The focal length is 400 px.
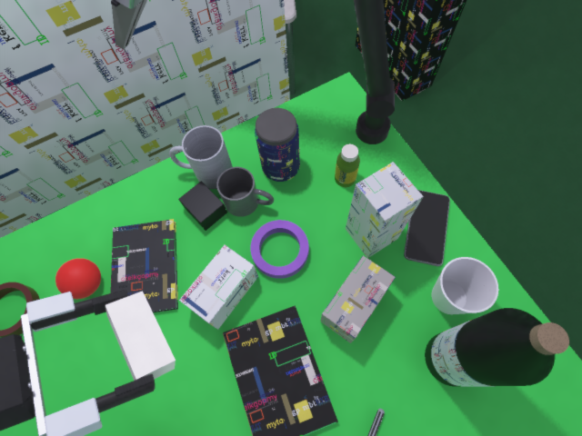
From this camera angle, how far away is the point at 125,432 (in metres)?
0.664

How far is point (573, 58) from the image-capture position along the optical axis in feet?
6.700

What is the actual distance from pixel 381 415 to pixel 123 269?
52.2cm

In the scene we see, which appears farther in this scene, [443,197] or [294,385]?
[443,197]

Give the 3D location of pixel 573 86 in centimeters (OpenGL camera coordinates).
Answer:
(137.8, 64.1, -197.5)

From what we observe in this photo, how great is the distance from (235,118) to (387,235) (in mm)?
896

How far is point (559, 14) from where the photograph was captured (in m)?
2.162

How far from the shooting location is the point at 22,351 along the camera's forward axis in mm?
347

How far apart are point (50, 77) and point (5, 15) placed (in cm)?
16.8

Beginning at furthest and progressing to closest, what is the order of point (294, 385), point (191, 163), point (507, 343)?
point (191, 163)
point (294, 385)
point (507, 343)

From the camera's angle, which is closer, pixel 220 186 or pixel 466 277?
pixel 466 277

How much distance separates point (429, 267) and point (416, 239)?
5.7 centimetres

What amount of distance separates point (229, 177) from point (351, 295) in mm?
325

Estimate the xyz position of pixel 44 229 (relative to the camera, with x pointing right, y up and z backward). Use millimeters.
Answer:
(-495, -23, -811)

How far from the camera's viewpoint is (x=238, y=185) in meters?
0.827

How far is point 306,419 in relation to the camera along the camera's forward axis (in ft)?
2.138

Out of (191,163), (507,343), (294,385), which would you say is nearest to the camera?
(507,343)

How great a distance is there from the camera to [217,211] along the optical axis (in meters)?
0.775

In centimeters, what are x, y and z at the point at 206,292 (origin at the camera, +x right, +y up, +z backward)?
(-14.0, -12.3, -67.3)

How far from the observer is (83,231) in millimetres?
807

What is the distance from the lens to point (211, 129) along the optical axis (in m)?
0.762

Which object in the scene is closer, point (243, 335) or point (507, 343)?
point (507, 343)

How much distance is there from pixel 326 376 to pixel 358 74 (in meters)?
1.715
